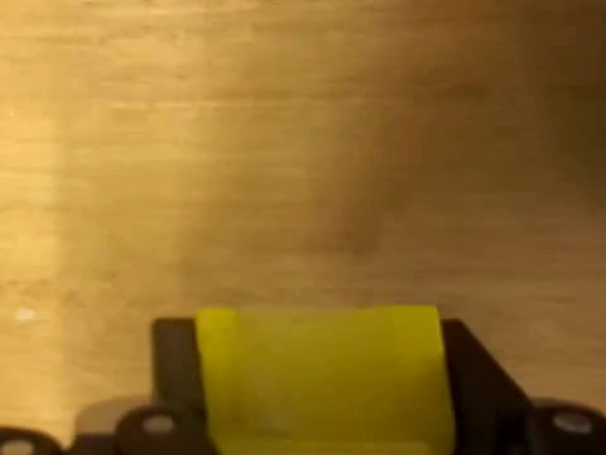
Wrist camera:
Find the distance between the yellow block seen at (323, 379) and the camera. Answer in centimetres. approximately 15.2 centimetres
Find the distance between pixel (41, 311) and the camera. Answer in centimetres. approximately 24.3 centimetres
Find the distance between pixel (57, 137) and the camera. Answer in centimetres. approximately 23.1 centimetres
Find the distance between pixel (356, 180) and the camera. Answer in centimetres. approximately 23.8 centimetres
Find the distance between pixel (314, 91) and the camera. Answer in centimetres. approximately 23.1 centimetres
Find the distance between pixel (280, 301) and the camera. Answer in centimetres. approximately 24.5 centimetres
